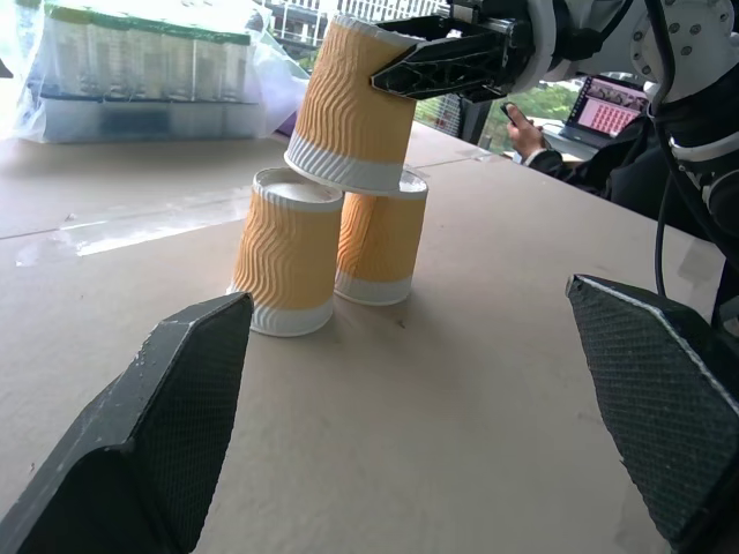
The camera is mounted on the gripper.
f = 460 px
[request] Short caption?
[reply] Robot gripper stacking paper cups
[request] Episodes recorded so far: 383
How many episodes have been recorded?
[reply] So far, 383 episodes have been recorded.
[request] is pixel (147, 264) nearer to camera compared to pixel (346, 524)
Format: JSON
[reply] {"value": false}
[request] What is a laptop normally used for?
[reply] It is used for computing tasks such as working, browsing and writing.
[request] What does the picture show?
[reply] A robot arm holds a paper cup above two other upside-down cups on a table, with another gripper's fingers in the foreground.
